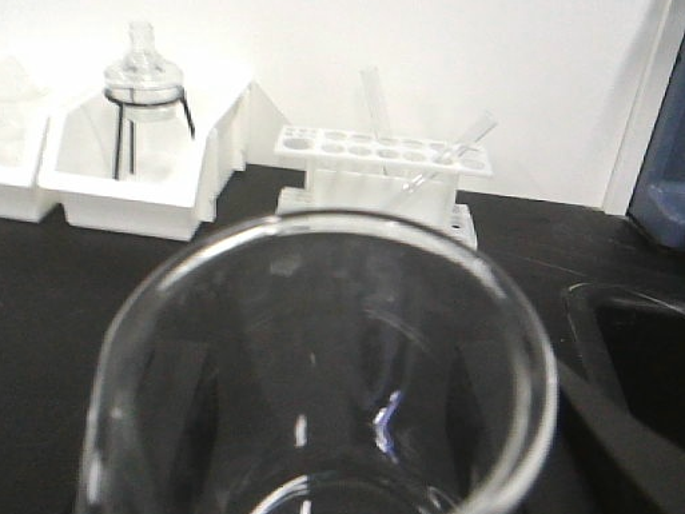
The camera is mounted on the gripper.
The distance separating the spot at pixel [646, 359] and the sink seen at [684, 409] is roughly 7.5 centimetres.
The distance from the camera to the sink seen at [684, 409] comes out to 70.3 centimetres.
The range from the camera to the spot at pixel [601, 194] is 82.2 centimetres.
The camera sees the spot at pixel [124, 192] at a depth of 63.5 centimetres.
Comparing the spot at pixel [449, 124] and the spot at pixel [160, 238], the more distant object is the spot at pixel [449, 124].
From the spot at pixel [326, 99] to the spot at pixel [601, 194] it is 35.8 centimetres.
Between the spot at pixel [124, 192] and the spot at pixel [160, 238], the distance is 6.7 centimetres.
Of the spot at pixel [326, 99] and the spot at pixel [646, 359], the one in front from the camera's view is the spot at pixel [646, 359].
